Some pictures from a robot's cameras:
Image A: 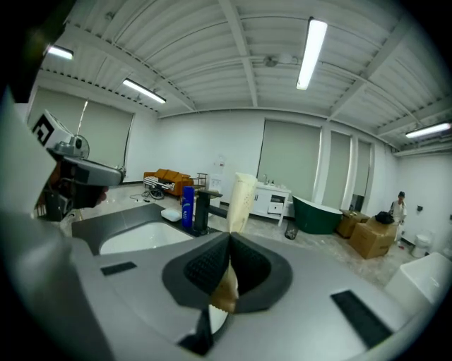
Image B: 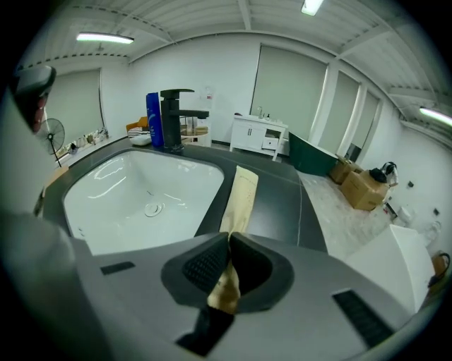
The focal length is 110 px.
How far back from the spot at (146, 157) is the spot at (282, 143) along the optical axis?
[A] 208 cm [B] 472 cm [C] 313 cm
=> A
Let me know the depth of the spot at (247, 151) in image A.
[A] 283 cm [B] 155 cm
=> A
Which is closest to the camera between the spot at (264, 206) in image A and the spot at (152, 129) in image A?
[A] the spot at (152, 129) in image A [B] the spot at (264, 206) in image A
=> B
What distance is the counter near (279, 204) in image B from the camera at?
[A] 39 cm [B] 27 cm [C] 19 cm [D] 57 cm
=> C
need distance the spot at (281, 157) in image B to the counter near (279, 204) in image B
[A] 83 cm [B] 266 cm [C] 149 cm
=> B
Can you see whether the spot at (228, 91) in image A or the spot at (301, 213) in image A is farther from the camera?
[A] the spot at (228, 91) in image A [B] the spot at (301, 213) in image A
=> A
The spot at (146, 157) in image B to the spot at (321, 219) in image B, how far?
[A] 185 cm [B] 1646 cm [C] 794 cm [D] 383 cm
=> A
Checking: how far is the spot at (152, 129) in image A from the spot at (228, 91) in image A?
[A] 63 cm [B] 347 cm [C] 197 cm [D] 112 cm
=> B
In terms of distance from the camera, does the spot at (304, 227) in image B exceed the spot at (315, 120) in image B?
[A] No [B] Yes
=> A
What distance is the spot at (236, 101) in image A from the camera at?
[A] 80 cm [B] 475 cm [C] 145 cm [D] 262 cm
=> D
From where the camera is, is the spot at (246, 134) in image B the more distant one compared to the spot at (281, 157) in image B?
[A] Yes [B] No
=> B
